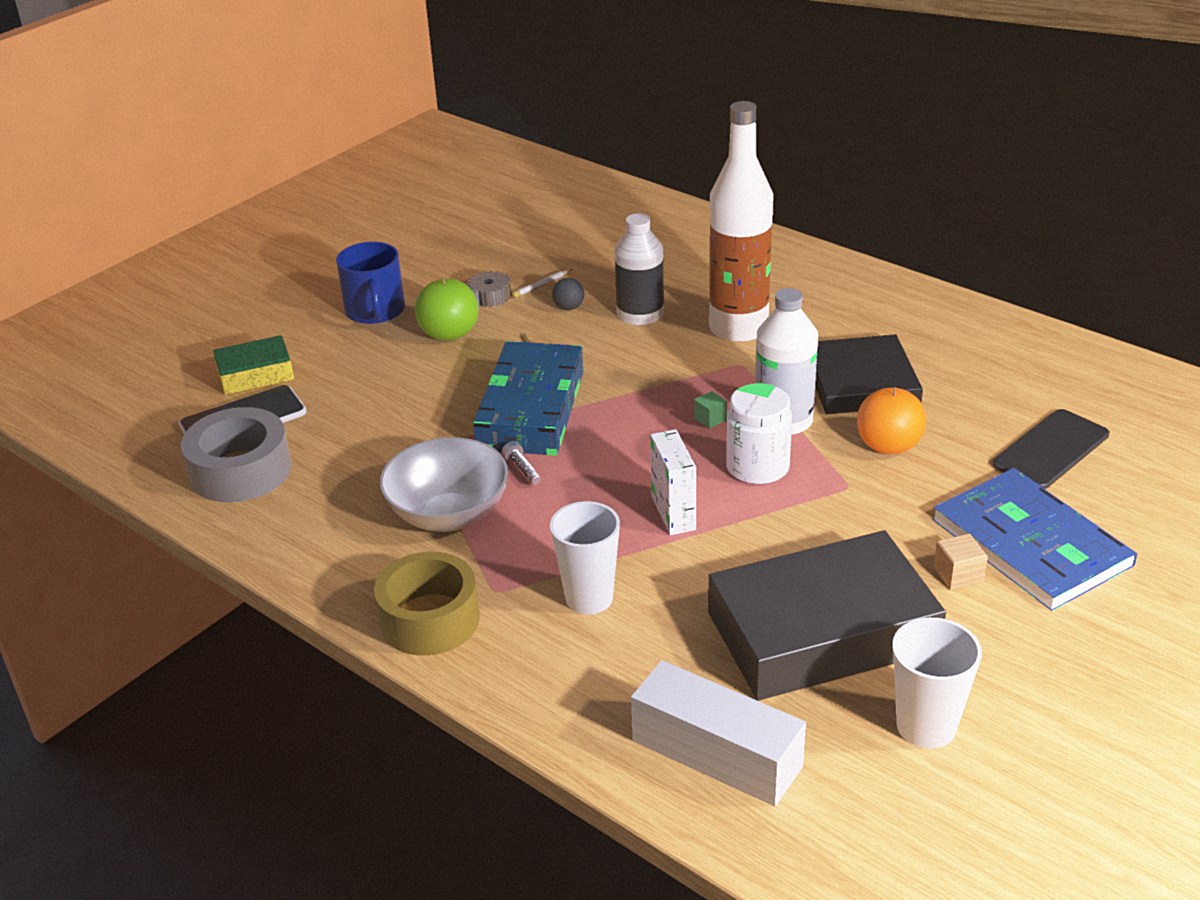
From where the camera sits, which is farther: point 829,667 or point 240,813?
point 240,813

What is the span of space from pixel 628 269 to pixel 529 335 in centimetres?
15.5

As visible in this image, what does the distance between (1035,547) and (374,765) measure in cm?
114.8

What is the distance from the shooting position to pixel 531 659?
4.752ft

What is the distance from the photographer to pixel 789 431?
5.329 ft

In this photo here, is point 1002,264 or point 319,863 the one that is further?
point 1002,264

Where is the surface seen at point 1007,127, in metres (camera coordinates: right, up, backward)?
(1.078, 0.853, -3.930)

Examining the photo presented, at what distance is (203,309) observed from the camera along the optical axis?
78.57 inches

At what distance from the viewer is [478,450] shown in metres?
1.652

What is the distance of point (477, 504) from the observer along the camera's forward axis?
163.4cm

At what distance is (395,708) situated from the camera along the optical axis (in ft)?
7.727

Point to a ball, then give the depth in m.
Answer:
(568, 294), 1.929 m

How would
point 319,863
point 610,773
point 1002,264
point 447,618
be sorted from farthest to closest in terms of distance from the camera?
1. point 1002,264
2. point 319,863
3. point 447,618
4. point 610,773

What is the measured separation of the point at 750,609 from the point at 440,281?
0.689 m

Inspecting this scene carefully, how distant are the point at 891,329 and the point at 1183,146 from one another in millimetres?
2303

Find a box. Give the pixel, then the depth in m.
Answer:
(818, 612), 1.408 m

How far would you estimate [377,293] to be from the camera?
6.211 ft

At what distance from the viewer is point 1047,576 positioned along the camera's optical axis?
148.8 centimetres

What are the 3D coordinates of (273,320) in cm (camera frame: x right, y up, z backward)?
(-43.2, 17.1, -196.6)
